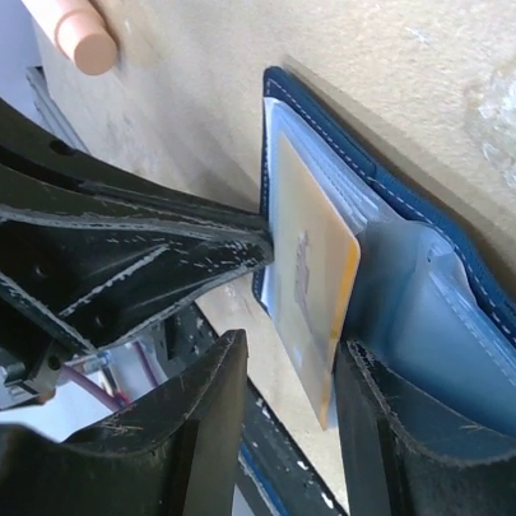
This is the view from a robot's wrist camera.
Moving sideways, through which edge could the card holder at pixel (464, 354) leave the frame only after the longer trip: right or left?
left
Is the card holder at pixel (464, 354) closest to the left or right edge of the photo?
right
